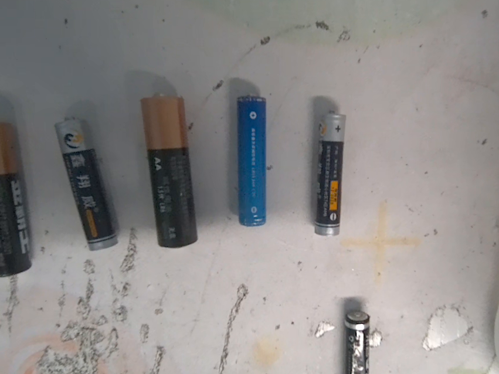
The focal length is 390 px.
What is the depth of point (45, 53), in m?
0.133
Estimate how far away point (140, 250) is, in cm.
15.0
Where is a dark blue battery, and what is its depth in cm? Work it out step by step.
Location: (252, 106)
Opposite edges: (251, 96), (251, 225)
Span in pixels = 225 − 96 = 129 px
Actual span ≈ 4.3 cm
Depth = focal length × actual span ÷ span in pixels = 390 × 4.3 ÷ 129 = 13.0 cm
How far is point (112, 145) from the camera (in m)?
0.141
